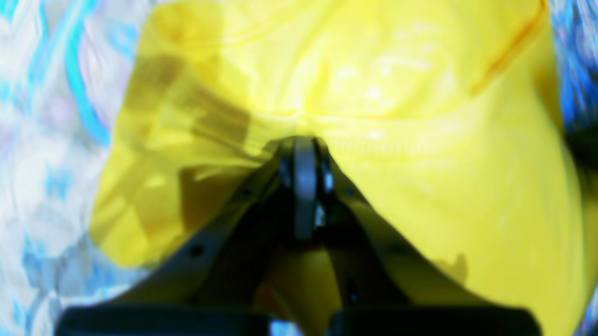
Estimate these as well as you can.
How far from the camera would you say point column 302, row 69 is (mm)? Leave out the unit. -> 122
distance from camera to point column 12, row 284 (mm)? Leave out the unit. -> 97
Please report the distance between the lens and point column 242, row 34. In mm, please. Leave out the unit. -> 116
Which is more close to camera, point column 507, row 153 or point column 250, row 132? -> point column 250, row 132
